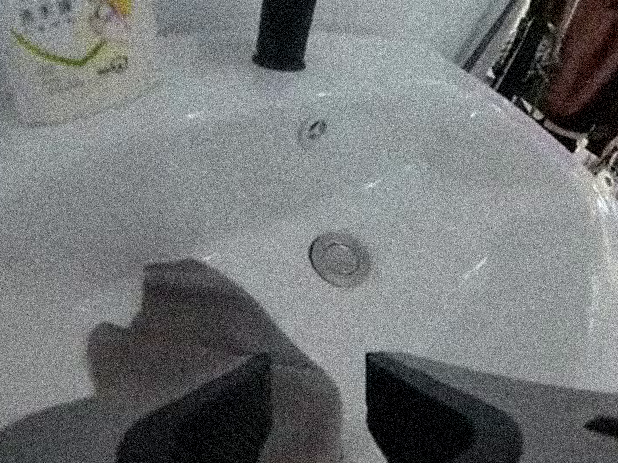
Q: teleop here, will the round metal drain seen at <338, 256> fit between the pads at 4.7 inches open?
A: yep
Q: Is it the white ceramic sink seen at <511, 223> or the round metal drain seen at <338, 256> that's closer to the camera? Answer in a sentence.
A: The white ceramic sink seen at <511, 223> and the round metal drain seen at <338, 256> differ in depth, and the closer of them is the round metal drain.
